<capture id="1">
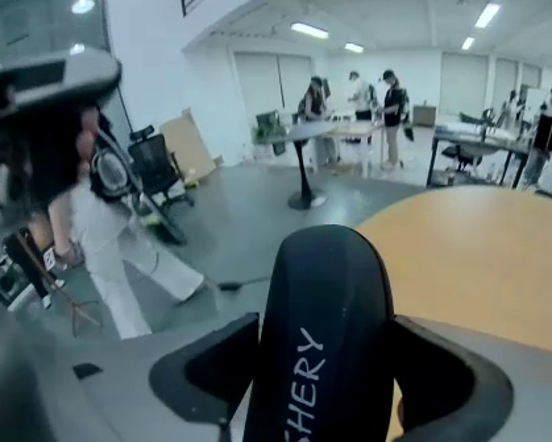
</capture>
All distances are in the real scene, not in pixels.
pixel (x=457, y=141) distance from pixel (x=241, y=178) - 2.9 m
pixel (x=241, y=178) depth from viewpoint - 3.2 m
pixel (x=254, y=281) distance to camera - 1.4 m
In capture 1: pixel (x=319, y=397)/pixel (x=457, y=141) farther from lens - pixel (x=457, y=141)
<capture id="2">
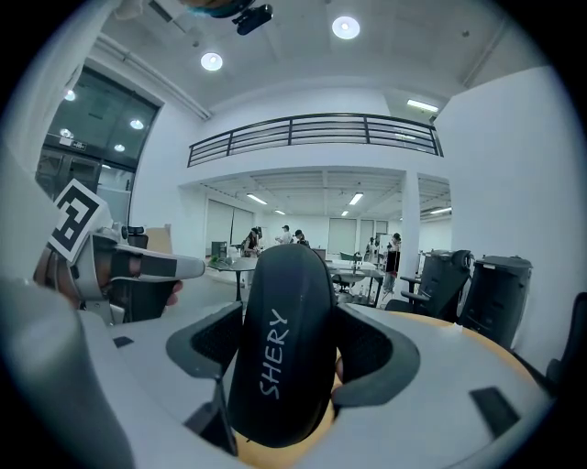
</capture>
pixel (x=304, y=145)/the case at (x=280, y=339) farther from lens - pixel (x=304, y=145)
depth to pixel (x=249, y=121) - 2.6 m
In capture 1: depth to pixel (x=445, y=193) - 0.4 m
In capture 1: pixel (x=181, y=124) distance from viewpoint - 3.1 m
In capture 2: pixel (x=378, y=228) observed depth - 4.8 m
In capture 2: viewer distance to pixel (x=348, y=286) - 2.6 m
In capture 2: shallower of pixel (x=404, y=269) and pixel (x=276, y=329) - pixel (x=276, y=329)
